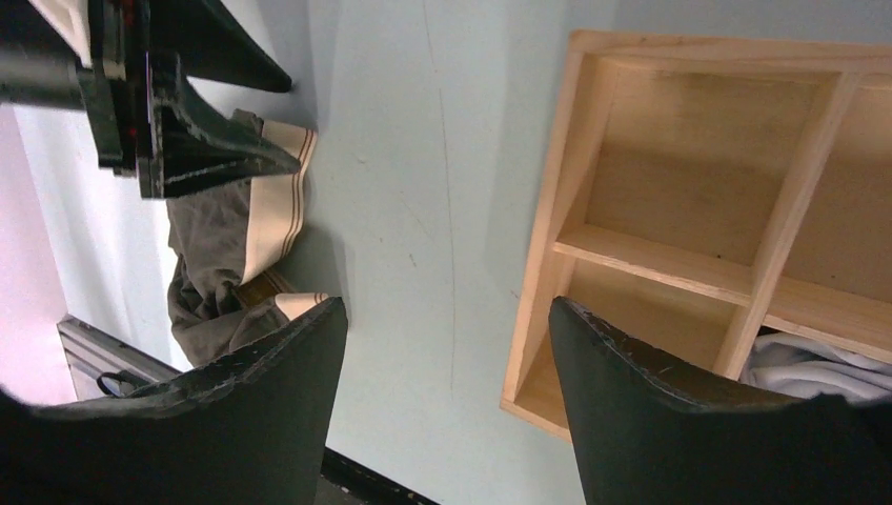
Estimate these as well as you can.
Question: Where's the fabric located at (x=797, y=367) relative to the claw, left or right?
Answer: right

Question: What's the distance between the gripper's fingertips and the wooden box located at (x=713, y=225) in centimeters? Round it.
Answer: 12

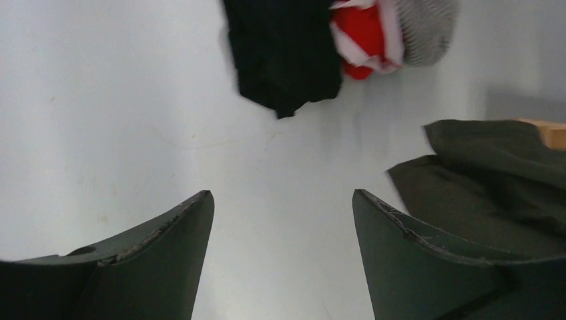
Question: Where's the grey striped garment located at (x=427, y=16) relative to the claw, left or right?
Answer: right

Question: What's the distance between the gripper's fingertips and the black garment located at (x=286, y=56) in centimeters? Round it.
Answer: 23

